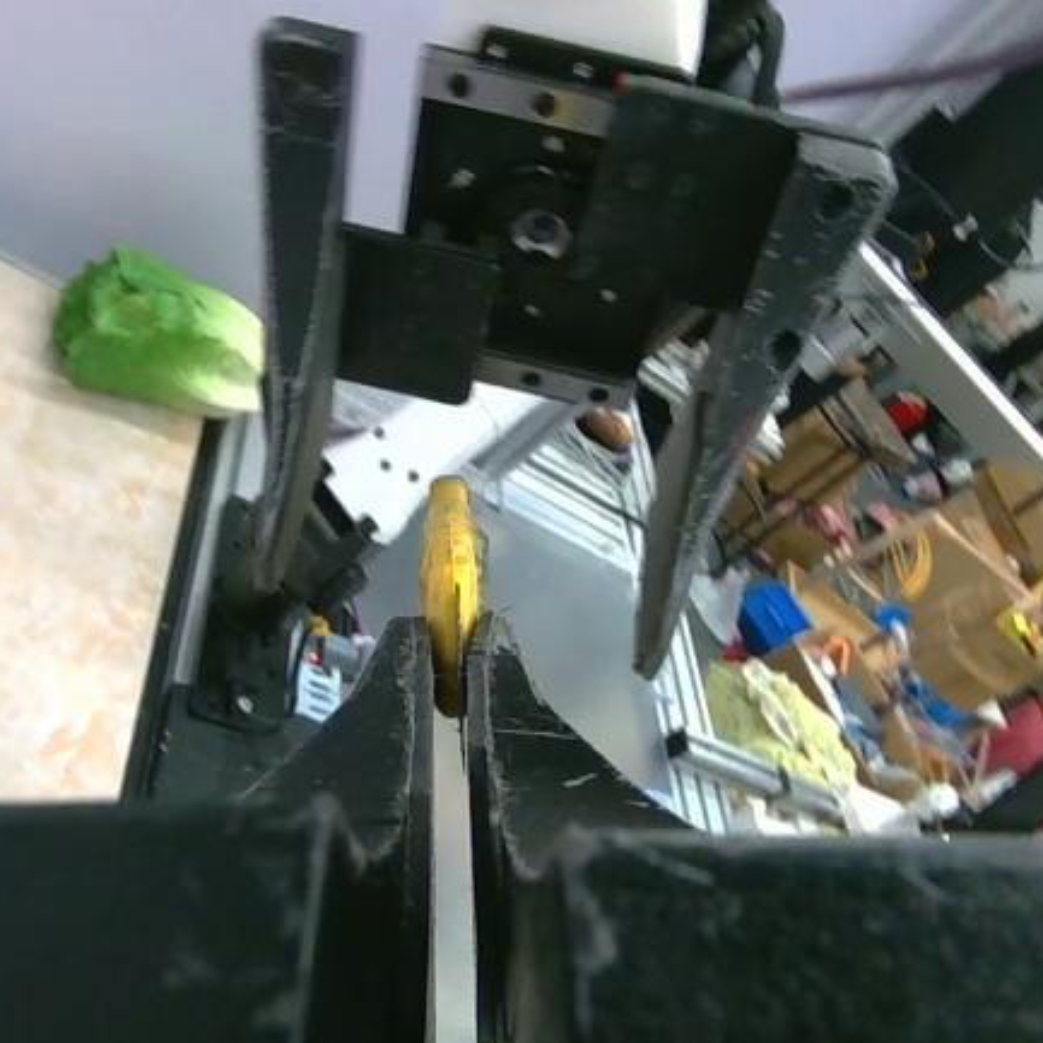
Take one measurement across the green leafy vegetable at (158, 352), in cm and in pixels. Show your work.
Real size: about 10.2 cm
Edge pixels: (148, 400), (177, 270)
Size in the image = sqrt((177 - 148)^2 + (400 - 270)^2) = 133 px
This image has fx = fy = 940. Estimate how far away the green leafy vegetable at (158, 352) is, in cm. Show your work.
Depth = focal length * real size / size in the image = 940 * 10.2 / 133 = 72.1 cm
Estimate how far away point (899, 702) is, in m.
2.749
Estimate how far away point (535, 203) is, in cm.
23.6
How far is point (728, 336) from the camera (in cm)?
21.5
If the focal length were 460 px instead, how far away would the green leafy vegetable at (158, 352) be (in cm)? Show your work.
Depth = focal length * real size / size in the image = 460 * 10.2 / 133 = 35.3 cm
